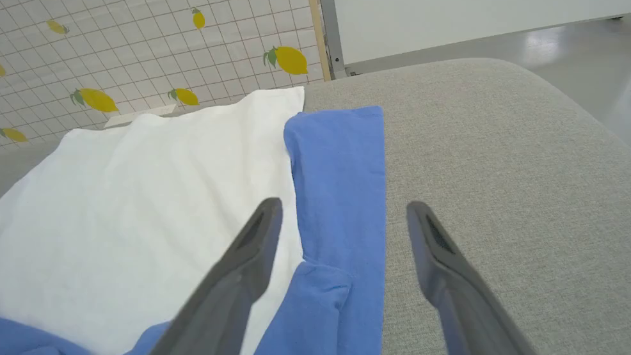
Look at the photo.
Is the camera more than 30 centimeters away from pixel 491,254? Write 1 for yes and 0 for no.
0
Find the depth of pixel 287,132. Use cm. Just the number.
31
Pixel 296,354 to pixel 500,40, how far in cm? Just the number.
140
